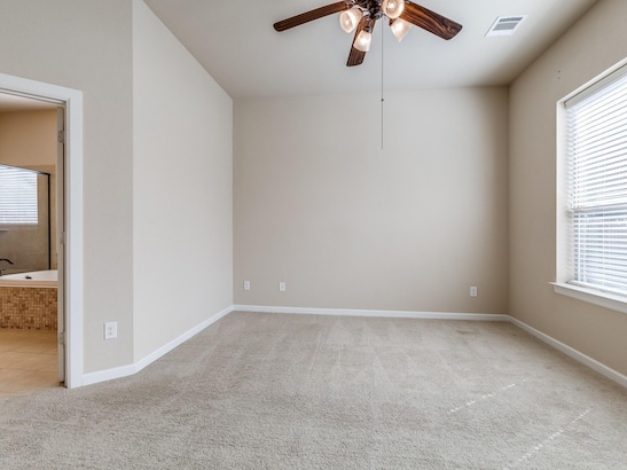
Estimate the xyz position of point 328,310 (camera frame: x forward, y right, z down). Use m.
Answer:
(4.23, 0.19, 0.97)

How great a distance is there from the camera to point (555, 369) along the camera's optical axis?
8.46 feet

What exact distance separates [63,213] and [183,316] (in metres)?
1.42

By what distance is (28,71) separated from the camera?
203 cm

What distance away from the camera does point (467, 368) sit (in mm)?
2607

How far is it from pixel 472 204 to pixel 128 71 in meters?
3.78

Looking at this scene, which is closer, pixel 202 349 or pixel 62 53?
pixel 62 53

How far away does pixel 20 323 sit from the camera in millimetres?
3523

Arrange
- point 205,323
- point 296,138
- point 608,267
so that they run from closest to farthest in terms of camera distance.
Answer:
point 608,267 → point 205,323 → point 296,138

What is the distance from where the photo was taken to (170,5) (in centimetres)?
249

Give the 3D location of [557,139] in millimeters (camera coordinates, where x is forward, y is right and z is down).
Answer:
(3015, 2221, -872)

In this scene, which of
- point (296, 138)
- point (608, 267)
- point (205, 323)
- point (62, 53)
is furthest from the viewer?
point (296, 138)

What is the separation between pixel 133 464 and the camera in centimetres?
148

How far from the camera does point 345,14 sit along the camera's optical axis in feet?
6.50

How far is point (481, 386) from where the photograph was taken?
2293mm

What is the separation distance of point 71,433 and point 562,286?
12.2 ft

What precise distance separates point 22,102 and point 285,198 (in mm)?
3713

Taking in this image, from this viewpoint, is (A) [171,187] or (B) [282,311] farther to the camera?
(B) [282,311]

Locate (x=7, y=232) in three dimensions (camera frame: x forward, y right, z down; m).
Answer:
(4.39, -4.22, -0.04)

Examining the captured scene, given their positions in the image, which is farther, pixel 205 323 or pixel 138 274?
pixel 205 323

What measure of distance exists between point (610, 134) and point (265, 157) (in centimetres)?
340

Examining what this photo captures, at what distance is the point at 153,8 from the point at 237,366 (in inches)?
115

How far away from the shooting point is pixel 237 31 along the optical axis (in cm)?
281
